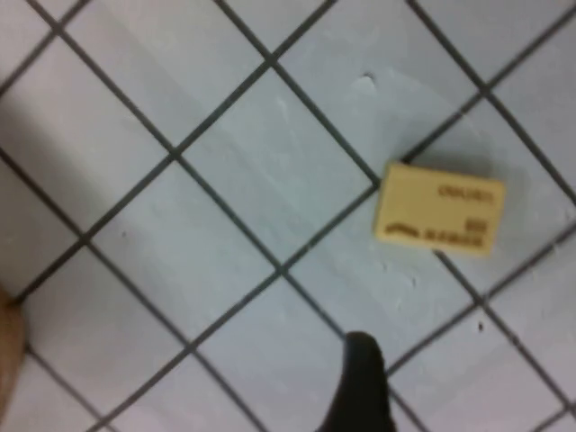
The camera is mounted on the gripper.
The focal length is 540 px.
Where in the image do you see an eraser, and how far from the camera (in centimeters)? Don't guess: give 'absent' if it isn't shown.

(437,208), 17 centimeters

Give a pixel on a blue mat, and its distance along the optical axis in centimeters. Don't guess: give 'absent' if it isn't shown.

absent

Are the camera and pixel (106,203) separated by more than 8 centimeters? Yes or no?

Yes.

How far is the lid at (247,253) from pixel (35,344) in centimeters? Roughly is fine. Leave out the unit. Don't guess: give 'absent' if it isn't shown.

absent

